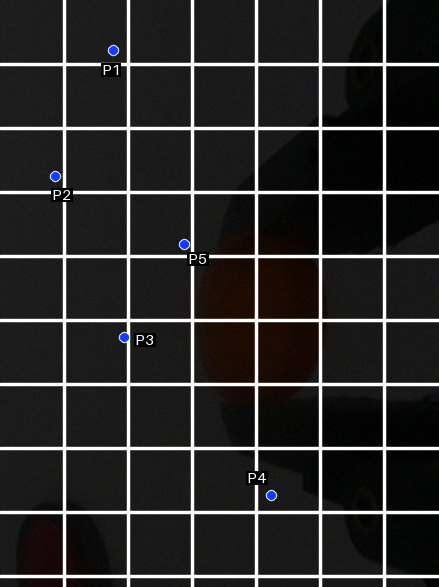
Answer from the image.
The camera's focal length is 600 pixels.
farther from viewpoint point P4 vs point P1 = point P1
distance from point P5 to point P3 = 5.3 cm
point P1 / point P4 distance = 19.9 cm
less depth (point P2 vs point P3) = point P3
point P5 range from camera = 23.0 cm
